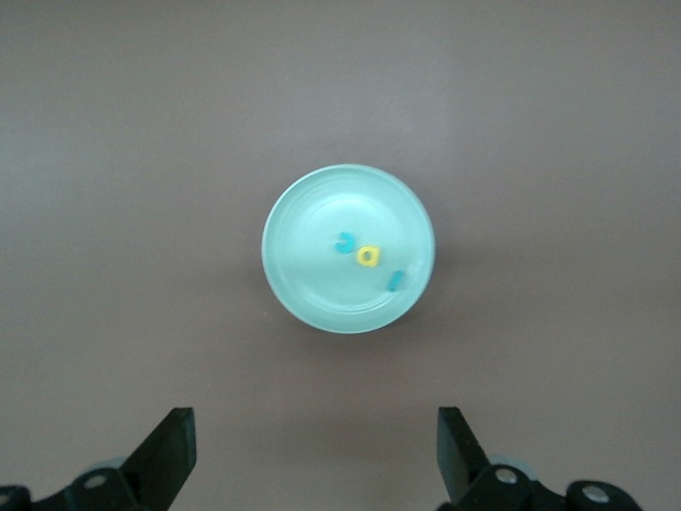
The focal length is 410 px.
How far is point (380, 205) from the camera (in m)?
0.483
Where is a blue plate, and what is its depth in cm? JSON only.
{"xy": [348, 238], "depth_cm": 49.2}
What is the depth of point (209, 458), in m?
0.561
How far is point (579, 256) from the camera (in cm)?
48.8
